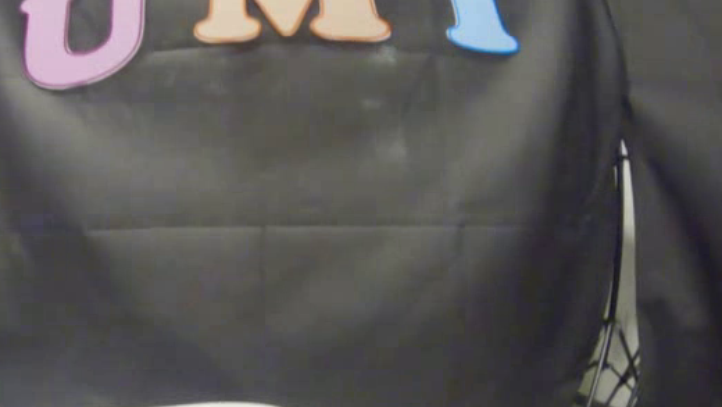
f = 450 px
Query: What's the depth of point [318, 193] in this frame (cm)?
Result: 76.9
Query: Point [561, 68]: more than 170 centimeters from the lens or not? (yes/no)
Result: No
Query: Report the depth value at point [422, 13]. Report lengths in cm.
Result: 86.7
Query: Report the depth value at point [275, 93]. Report lengths in cm.
Result: 78.5
Query: Straight-line distance, point [422, 13] to point [569, 320] (cm)?
Result: 78.2
Query: Under 70 centimeters from the camera, point [561, 184]? (yes/no)
Result: No
Query: Tell me how far it is between point [529, 221] and point [318, 193]. Report lengths in cm.
Result: 39.4
